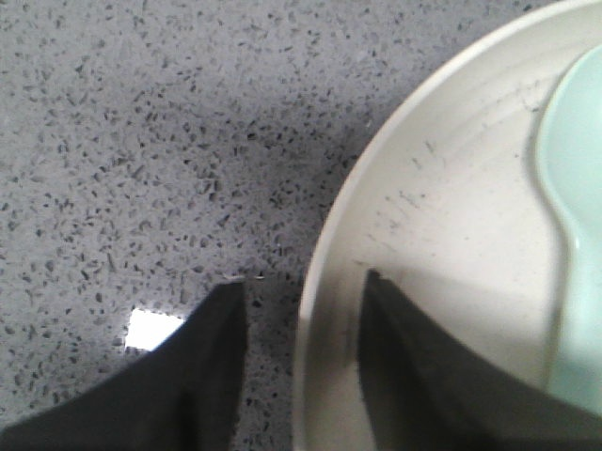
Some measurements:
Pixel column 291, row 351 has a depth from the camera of 13 cm.
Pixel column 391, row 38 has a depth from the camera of 14 cm.
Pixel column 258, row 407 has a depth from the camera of 13 cm.
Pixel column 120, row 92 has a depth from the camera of 14 cm.
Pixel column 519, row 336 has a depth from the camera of 13 cm.
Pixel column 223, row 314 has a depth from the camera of 10 cm.
